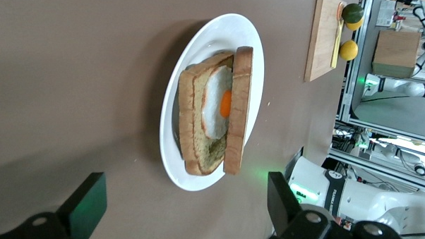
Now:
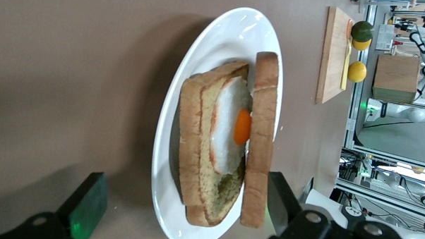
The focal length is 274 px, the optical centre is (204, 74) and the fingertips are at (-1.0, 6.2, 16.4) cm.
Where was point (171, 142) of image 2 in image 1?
[173, 115]
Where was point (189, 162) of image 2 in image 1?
[186, 129]
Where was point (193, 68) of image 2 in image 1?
[189, 60]
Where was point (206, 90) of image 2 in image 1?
[197, 78]
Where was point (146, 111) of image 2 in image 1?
[155, 93]
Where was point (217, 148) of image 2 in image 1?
[206, 119]
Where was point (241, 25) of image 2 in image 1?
[226, 26]
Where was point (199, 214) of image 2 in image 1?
[194, 166]
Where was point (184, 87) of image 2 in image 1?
[181, 77]
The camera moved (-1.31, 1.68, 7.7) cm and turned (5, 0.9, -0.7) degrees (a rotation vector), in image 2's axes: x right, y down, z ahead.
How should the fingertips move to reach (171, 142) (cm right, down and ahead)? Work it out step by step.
In image 1: (173, 115)
Lens distortion: small
With the camera's turn undone = (173, 115) rotated by (-5, -0.9, 0.7) degrees = (167, 140)
Parallax in x = 167 - 171 = -4 px, too small to triangulate
Estimated depth ≈ 20.6 cm
Right of the camera = (x - centre x) * depth / focal length = (171 - 204) * 20.6 / 274 = -2.5 cm
Down from the camera = (y - centre y) * depth / focal length = (142 - 74) * 20.6 / 274 = 5.1 cm
From the fingertips = (right, down, depth) - fingertips = (-2.5, 5.1, 20.6) - (-1.0, 6.2, 16.4) = (-1.5, -1.1, 4.2) cm
Would closing now pinch that exact spot? no
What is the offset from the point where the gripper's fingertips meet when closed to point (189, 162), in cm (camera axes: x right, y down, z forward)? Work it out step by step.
In image 1: (186, 129)
Lens distortion: small
With the camera's turn undone = (186, 129) rotated by (-5, -0.9, 0.7) degrees = (180, 154)
Parallax in x = 180 - 189 = -9 px, too small to triangulate
Estimated depth ≈ 20.3 cm
Right of the camera = (x - centre x) * depth / focal length = (189 - 204) * 20.3 / 274 = -1.1 cm
Down from the camera = (y - centre y) * depth / focal length = (162 - 74) * 20.3 / 274 = 6.5 cm
From the fingertips = (right, down, depth) - fingertips = (-1.1, 6.5, 20.3) - (-1.0, 6.2, 16.4) = (-0.1, 0.3, 3.9) cm
Would closing now pinch that exact spot? no
